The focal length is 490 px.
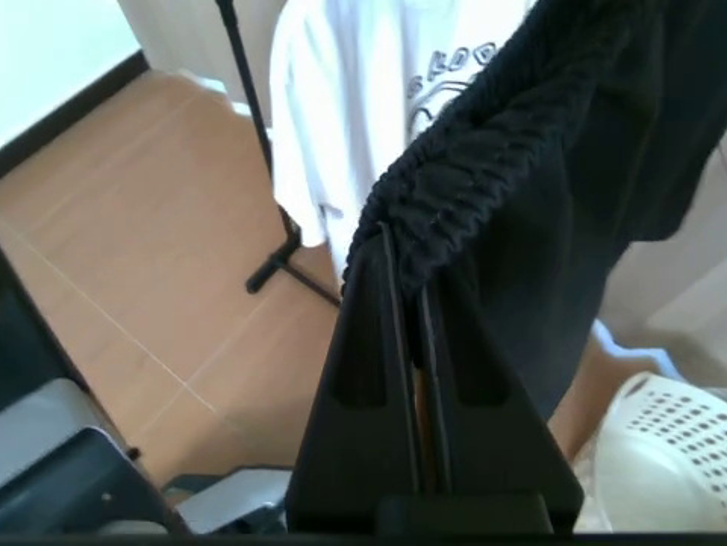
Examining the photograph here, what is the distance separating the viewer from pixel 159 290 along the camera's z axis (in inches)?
55.55

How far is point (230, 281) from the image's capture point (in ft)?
4.690

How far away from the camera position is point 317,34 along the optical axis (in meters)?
0.487

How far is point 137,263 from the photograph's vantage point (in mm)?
1457

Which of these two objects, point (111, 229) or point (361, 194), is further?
point (111, 229)

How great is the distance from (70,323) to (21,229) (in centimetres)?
40.0

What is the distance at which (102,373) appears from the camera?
50.56 inches

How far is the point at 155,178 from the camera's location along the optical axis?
1622mm

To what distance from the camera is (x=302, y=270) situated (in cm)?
145.2

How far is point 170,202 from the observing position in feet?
5.166

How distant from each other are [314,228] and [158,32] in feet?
4.783

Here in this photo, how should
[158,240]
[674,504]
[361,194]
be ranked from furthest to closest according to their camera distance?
1. [158,240]
2. [674,504]
3. [361,194]

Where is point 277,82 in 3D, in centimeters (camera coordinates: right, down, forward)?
(-8.8, -19.7, 51.1)

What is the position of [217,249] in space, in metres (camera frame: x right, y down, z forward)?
(-0.438, -0.071, 1.485)

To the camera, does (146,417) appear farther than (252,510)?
Yes

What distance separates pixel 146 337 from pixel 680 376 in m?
1.436

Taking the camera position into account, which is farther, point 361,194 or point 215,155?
point 215,155

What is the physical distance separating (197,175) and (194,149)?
121 mm

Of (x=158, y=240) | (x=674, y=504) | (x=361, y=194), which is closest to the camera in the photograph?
(x=361, y=194)

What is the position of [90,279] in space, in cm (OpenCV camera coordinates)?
(-78.9, 2.0, 142.2)

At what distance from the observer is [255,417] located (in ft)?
4.048

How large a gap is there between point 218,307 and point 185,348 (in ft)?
0.467

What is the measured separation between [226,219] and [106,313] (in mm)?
436
